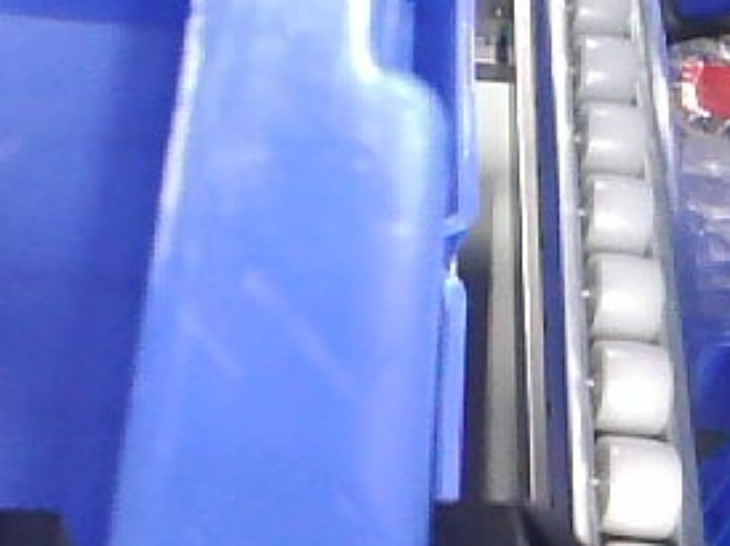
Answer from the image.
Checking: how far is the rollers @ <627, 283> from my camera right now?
48.0 cm.
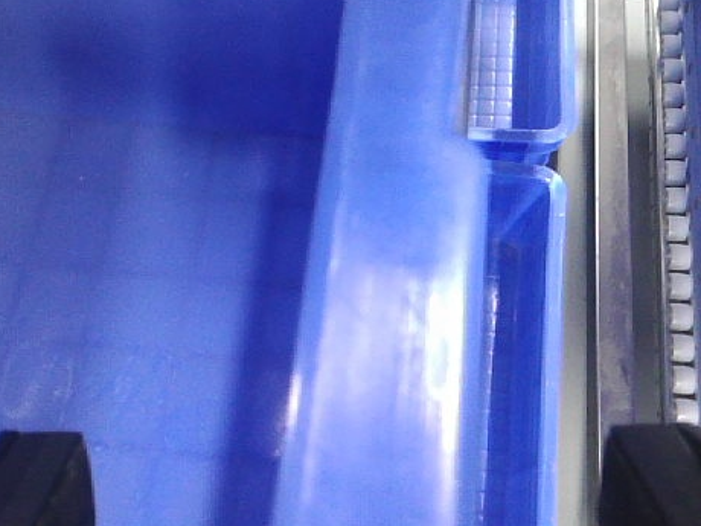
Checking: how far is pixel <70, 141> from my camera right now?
30.2 cm.
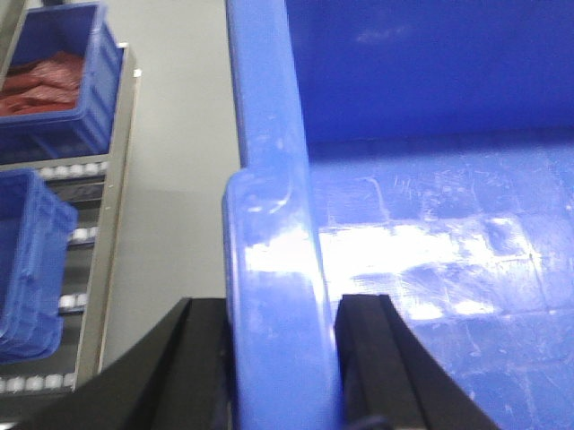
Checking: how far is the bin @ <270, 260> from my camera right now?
10.7 cm.
